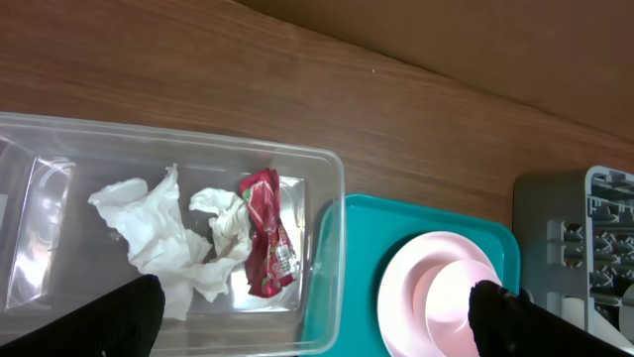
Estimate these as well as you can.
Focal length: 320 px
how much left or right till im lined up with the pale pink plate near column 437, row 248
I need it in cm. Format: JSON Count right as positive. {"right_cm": 15.8}
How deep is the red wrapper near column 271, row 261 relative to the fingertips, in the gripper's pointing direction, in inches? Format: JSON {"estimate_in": 7.9}
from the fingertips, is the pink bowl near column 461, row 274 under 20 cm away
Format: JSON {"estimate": false}
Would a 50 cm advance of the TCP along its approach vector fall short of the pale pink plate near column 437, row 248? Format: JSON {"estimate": false}
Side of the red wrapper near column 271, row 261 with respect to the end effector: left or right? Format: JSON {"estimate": "left"}
